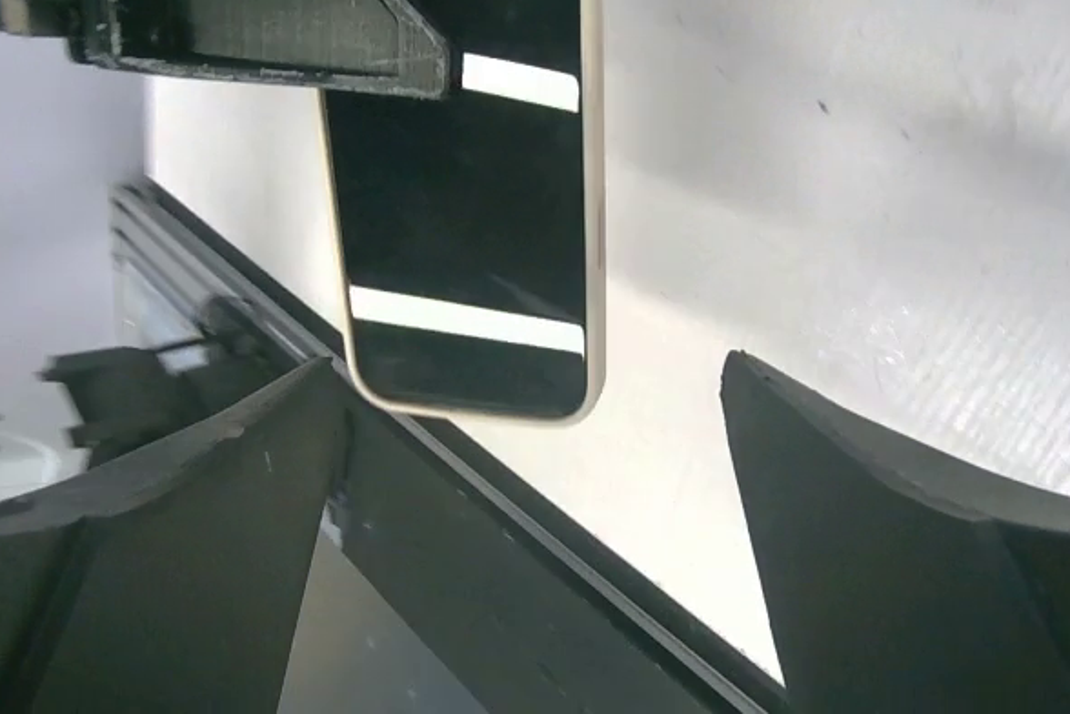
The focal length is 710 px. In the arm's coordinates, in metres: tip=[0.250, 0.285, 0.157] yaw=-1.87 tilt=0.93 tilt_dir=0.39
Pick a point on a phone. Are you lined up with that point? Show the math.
Phone: at (470, 195)
Spot straight below the gripper: (801, 267)
Offset right in the picture ≈ -0.037 m
Offset up in the picture ≈ 0.032 m
Picture right, in the arm's axes = (cos(yaw), sin(yaw)) = (cos(-1.87), sin(-1.87)) = (-0.295, -0.956)
Picture up, in the arm's axes = (-sin(yaw), cos(yaw)) = (0.956, -0.295)
Move = offset right × picture right + offset up × picture up = -0.037 × (-0.295, -0.956) + 0.032 × (0.956, -0.295) = (0.042, 0.026) m
Target = tip + move = (0.250, 0.285) + (0.042, 0.026) = (0.292, 0.311) m
Distance to move = √(0.042² + 0.026²) = 0.049 m
Lined up (within 0.02 m)? 0.049 ≥ 0.02, so no
